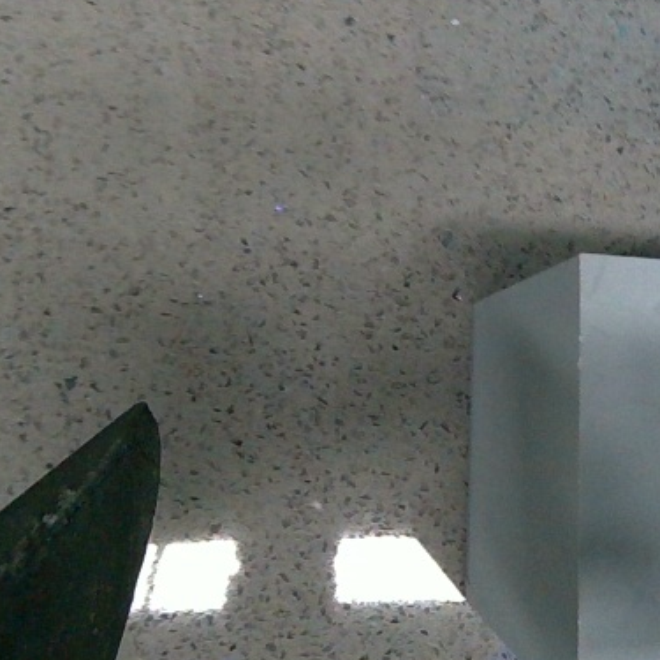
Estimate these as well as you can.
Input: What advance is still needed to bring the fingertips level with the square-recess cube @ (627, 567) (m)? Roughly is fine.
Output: 0.01 m
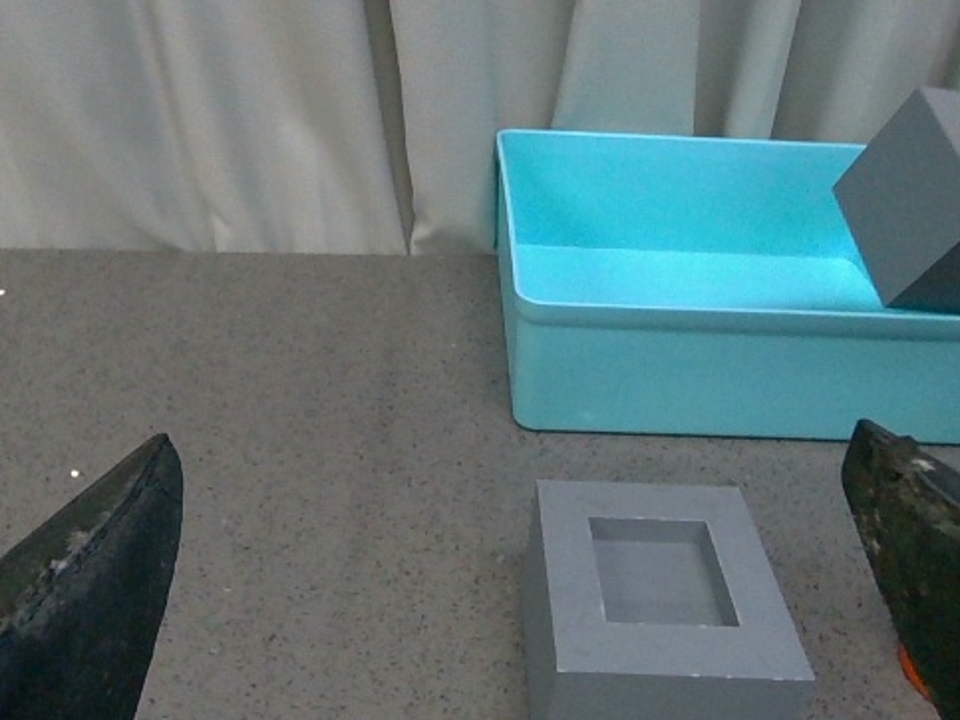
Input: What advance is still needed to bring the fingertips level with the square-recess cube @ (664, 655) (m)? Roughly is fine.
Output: 0.10 m
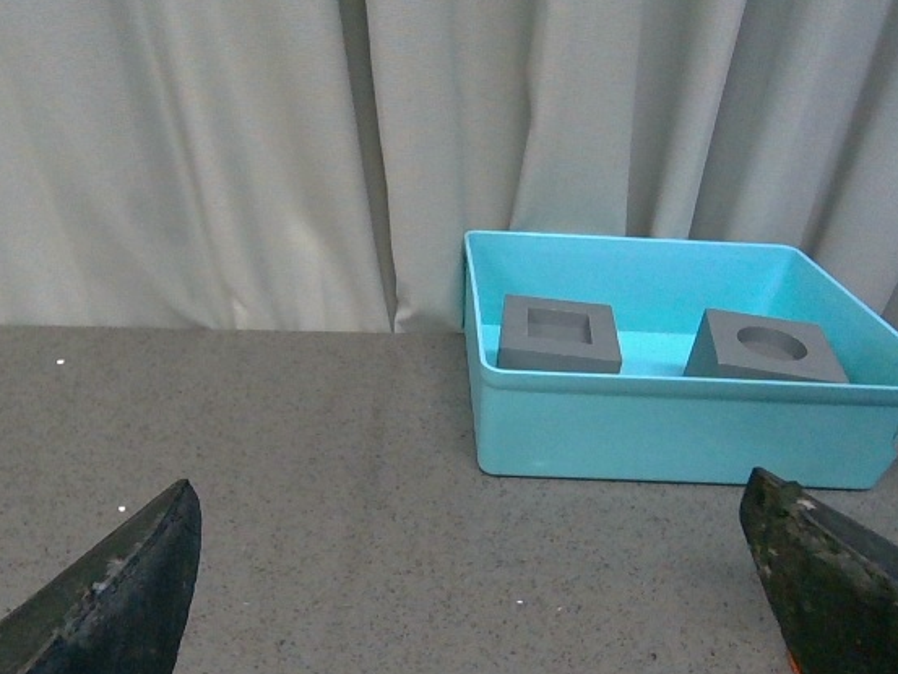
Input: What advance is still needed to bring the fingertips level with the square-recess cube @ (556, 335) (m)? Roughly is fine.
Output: 0.38 m
